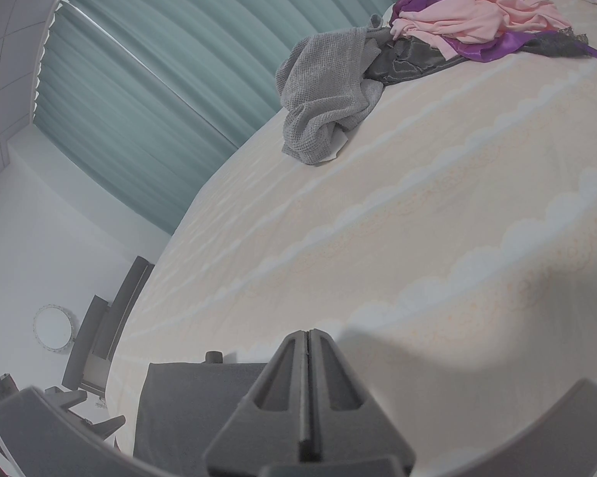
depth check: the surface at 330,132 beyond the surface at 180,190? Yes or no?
no

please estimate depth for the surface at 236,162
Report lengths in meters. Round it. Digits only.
0.84

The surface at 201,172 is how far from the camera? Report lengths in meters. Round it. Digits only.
1.66

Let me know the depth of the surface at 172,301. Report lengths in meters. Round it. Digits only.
0.35

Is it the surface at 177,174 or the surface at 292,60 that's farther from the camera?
surface at 177,174

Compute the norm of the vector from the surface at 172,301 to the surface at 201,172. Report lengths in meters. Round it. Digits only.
1.63

